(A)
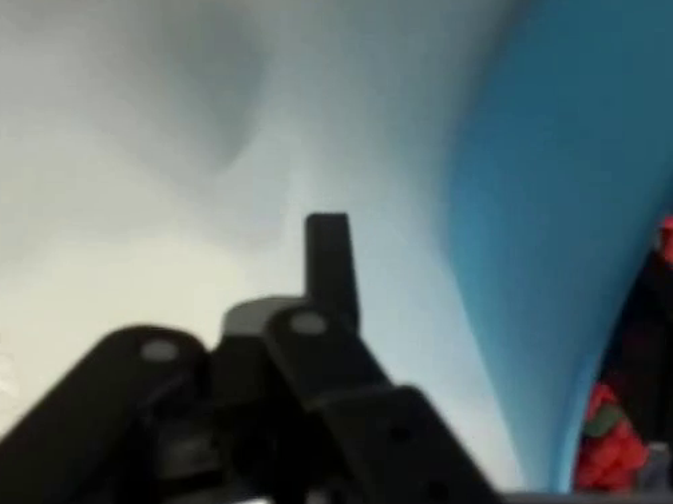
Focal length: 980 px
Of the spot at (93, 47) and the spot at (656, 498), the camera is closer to the spot at (656, 498).
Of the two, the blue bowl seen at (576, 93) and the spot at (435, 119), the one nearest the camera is the blue bowl seen at (576, 93).
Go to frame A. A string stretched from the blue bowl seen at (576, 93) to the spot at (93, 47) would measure 7.6 centimeters.
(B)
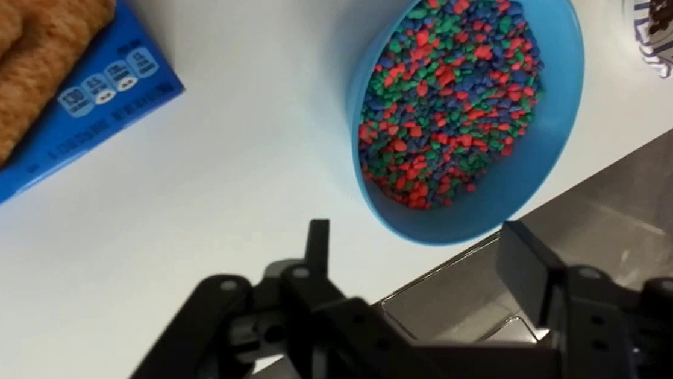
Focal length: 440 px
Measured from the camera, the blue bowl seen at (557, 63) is 31.7 centimeters away.
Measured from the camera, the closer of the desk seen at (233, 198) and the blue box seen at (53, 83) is the blue box.
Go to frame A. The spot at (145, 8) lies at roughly 14.5 centimeters from the camera.
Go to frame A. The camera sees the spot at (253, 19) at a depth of 15.6 centimeters.
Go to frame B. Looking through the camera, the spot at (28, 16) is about 17.7 centimeters away.
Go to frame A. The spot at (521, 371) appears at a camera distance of 16.1 centimeters.
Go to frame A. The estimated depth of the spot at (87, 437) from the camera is 10.2 centimeters.
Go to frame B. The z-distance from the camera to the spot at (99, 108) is 20.0 centimeters.
